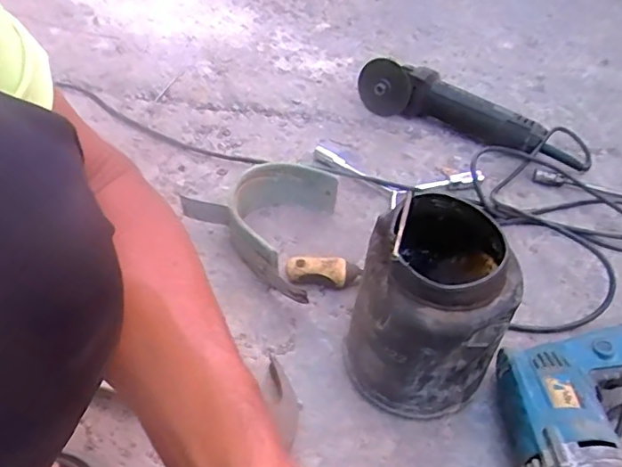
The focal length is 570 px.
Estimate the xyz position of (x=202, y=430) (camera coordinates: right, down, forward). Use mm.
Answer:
(-50, 90, 262)

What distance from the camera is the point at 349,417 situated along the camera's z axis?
0.535 metres

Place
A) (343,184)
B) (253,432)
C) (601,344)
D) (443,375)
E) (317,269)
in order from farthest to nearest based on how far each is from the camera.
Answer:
1. (343,184)
2. (317,269)
3. (601,344)
4. (443,375)
5. (253,432)

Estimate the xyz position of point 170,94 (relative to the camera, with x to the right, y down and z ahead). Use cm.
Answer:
(-23.6, -23.3, 95.4)

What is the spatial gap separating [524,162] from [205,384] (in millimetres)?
711

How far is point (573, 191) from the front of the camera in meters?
0.825

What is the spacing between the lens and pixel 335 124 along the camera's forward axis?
3.011 feet

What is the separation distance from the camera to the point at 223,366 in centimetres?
28.3

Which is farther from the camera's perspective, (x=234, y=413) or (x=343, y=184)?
(x=343, y=184)

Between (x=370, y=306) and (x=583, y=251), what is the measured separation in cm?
36.7

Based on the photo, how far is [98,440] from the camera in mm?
502

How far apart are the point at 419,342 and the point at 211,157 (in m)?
0.478

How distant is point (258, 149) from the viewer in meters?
0.837

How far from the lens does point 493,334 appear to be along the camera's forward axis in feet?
1.568

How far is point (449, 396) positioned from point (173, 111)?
0.632 meters

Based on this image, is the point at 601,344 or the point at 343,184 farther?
the point at 343,184

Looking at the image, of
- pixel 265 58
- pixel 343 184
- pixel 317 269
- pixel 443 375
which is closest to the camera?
pixel 443 375

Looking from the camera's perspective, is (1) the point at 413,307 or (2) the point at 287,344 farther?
(2) the point at 287,344

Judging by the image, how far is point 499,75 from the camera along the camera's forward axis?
3.662 feet

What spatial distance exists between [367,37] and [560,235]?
2.028ft

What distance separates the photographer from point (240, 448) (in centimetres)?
25.1

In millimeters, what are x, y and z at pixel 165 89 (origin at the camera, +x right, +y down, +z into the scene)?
(-250, -248, 979)

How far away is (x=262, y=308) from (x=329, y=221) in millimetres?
170
